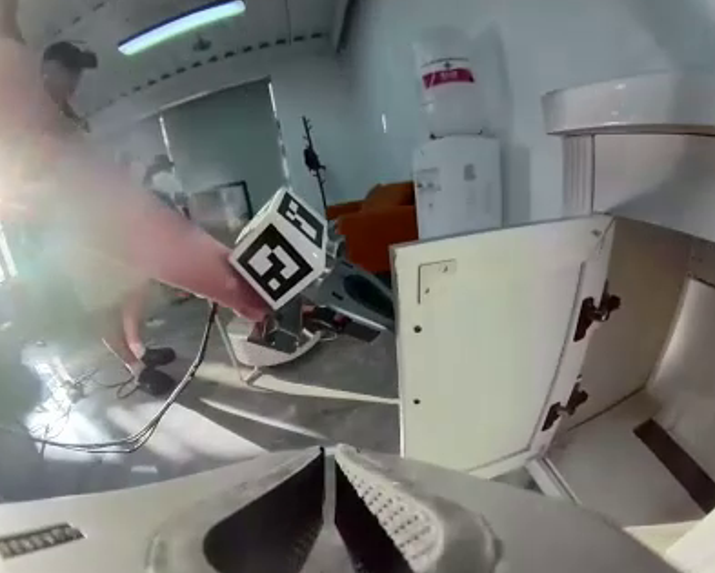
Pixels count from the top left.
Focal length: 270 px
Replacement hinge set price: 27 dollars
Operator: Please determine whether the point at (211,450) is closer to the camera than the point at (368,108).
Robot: yes
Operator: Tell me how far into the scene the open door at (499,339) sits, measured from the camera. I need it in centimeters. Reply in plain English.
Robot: Depth: 30.0 centimeters.
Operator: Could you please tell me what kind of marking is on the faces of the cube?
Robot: The cube's faces have black-and-white square patterns, like printed tracking markers.
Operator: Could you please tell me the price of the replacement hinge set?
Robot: The replacement hinge set costs 27 dollars.
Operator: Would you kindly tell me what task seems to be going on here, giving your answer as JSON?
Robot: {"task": "opening or closing a cabinet door with a gripper"}
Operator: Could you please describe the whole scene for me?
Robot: The photo shows a bright indoor room seen over a gripper, with an open white cabinet on the right and a water dispenser by the wall behind it. A cube with black-and-white markers is near the middle, attached to some equipment, and an orange piece of furniture sits in the background. On the left, partly hidden by glare and a blurry pinkish shape, a person in a dark cap is standing.
